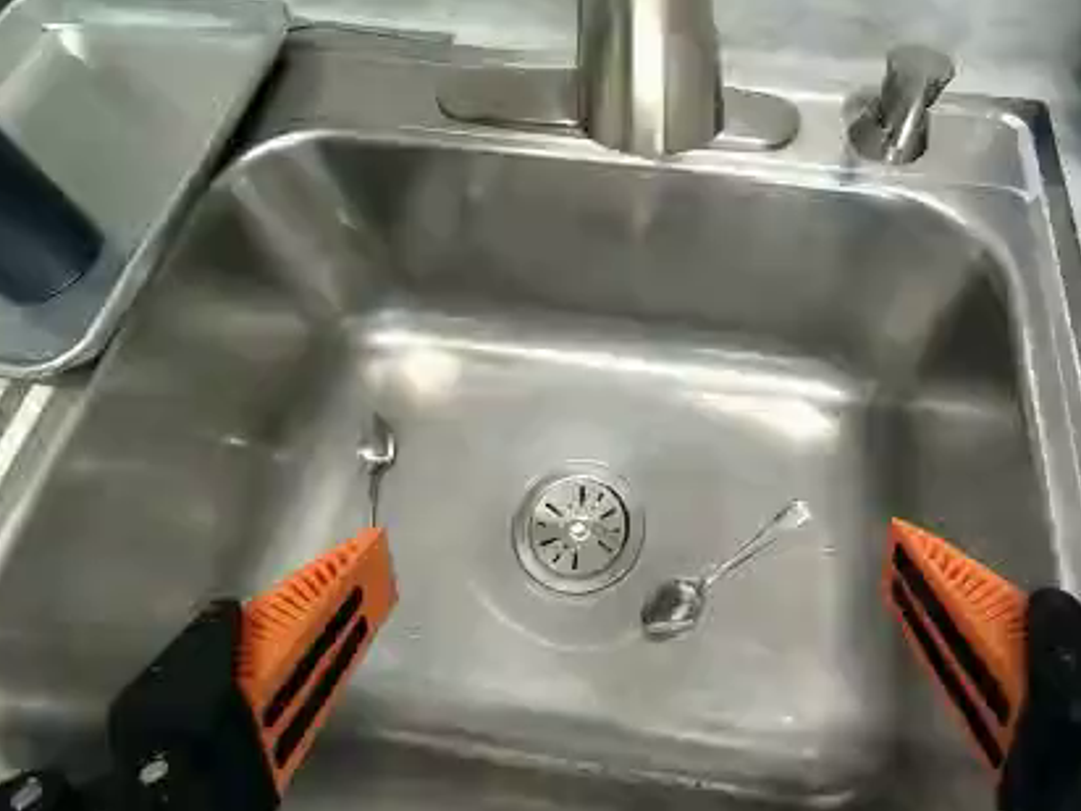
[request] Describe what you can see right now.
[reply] My open gripper is over a stainless steel sink with some spoons in it, with a faucet behind it and a grey tray holding a dark object at the upper left.
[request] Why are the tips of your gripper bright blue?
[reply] The tips of my gripper are orange, not blue.
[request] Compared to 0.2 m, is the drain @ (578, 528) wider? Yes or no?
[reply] No
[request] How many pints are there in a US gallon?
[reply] Eight pints
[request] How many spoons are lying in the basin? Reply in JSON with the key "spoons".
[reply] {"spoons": 2}
